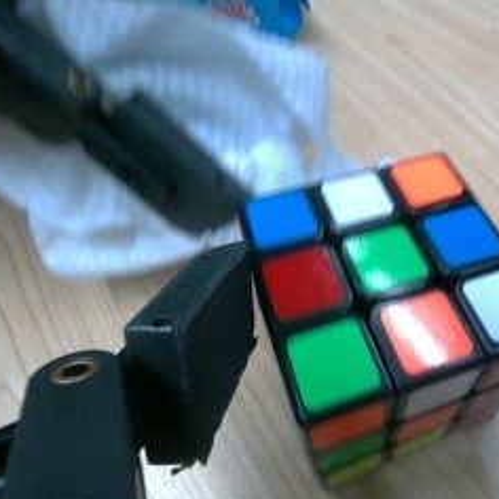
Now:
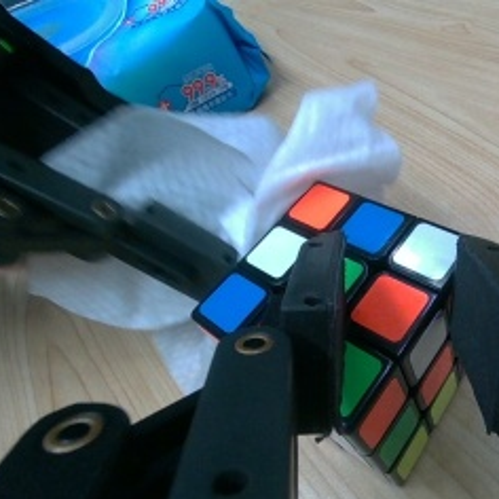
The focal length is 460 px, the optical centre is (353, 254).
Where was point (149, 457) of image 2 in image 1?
on the gripper
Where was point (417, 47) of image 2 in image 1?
[465, 44]
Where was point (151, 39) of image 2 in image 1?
out of view
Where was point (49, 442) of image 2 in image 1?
on the gripper
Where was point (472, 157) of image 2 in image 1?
out of view
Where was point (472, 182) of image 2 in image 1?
out of view
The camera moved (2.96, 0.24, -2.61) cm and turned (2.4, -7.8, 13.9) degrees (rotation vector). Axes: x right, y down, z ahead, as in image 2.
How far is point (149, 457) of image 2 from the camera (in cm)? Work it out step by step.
In image 1: it moves with the camera, so can't triangulate
Estimated depth ≈ 6.2 cm
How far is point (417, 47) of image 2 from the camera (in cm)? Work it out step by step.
In image 1: (465, 44)
Lens distortion: small
Without the rotation = (465, 44) rotated by (-2.4, 7.8, -13.9) degrees = (477, 31)
Shift in x = 477 − 417 = 60 px
Pixels from centre = 477 − 353 = 124 px
Depth = (focal length × move right − pixels from centre × move ahead) ÷ shift = (460 × 2.96 − 124 × (-2.61)) ÷ 60 = (1361.6 − (-323.64)) ÷ 60 = 1685.24 ÷ 60 = 28.1 cm
